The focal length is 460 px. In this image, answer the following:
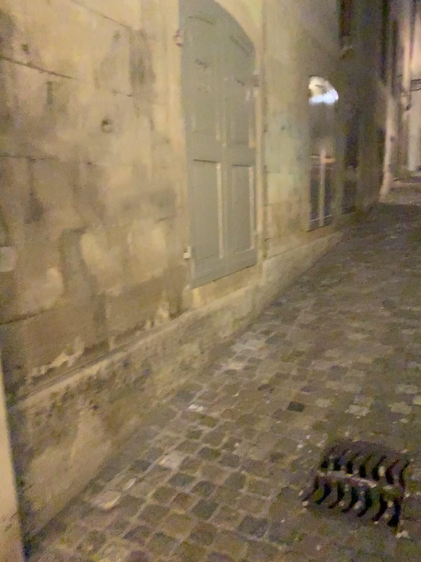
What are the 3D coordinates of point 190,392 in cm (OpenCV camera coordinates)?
(-11, 69, 271)

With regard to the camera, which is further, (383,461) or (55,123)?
(383,461)

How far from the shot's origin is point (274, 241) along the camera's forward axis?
4.25 metres

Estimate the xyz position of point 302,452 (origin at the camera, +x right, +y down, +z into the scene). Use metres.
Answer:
(0.44, 0.84, 2.20)

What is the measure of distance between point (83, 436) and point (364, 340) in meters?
2.12

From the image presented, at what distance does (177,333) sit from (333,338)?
1.27 meters

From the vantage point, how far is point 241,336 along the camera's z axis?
3492 mm

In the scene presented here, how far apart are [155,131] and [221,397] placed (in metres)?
1.51

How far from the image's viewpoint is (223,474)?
2043 millimetres

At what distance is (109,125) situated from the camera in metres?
2.10

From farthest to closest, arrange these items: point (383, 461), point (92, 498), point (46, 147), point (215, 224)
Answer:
point (215, 224), point (383, 461), point (92, 498), point (46, 147)

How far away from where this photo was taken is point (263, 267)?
13.0 feet

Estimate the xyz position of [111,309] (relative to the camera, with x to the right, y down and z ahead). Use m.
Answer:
(-0.46, 0.16, 2.19)

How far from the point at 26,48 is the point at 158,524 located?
1829 millimetres

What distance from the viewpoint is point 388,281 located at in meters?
4.59

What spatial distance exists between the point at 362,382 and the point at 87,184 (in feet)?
6.30

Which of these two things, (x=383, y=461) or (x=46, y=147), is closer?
(x=46, y=147)

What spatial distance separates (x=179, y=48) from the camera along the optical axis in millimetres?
2598

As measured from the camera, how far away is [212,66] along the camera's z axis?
2.96 metres

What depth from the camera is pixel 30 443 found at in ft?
5.75

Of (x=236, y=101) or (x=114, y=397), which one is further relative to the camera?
(x=236, y=101)

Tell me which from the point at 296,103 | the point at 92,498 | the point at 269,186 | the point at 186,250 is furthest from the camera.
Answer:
the point at 296,103

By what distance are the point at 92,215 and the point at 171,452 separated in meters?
1.16
